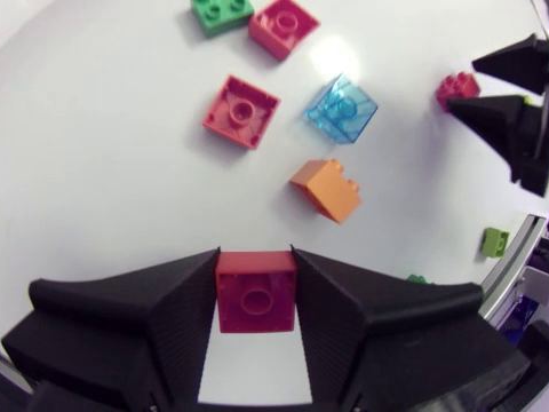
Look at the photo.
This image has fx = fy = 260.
Depth-wise, of the red duplo brick at x=256, y=296 and the spot at pixel x=111, y=151, the nearer is the red duplo brick at x=256, y=296.
In this image, the depth of the spot at pixel x=104, y=260 is roughly 14.5 cm.
Looking through the camera, the spot at pixel x=379, y=144 is about 17.3 cm away.
Taking depth into account, the red duplo brick at x=256, y=296 and the spot at pixel x=111, y=151 are 12.2 cm apart.
The z-distance from the camera to the spot at pixel x=110, y=144 is 13.5 cm.
Taking depth into account, the spot at pixel x=313, y=277 and the spot at pixel x=424, y=291 are 3.5 cm apart.
Seen from the camera, the spot at pixel x=424, y=291 lies at a depth of 5.1 cm.
